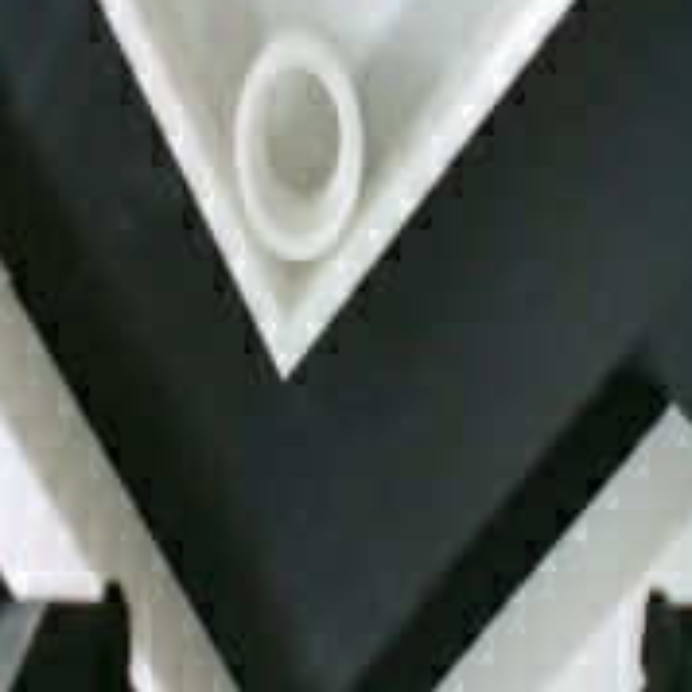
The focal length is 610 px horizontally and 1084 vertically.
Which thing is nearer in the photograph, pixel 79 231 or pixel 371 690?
pixel 79 231

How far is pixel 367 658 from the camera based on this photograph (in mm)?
217

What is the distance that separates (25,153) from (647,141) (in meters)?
0.187

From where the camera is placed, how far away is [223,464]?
0.201 m

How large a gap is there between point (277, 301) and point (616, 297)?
11.0 centimetres

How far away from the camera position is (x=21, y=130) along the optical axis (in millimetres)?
179

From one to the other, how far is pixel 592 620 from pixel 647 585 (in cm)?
1.6

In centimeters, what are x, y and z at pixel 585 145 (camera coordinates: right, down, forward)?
(7.3, -3.4, 18.7)

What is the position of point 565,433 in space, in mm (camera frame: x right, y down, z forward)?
(73, 16, 205)

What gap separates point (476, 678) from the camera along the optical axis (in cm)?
20.2

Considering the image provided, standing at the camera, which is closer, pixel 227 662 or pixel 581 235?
pixel 581 235

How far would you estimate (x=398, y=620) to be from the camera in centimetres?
21.5

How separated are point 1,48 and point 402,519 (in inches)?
5.75

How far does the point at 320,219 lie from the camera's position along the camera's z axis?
0.545 ft

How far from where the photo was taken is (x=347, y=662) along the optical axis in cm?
21.7

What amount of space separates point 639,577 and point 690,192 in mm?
69

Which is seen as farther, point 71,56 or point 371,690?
point 371,690

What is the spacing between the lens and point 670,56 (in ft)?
0.603

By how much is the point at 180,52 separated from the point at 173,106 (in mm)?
25

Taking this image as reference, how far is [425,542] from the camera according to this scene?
0.688ft

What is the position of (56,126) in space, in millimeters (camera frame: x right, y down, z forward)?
(-85, -36, 179)
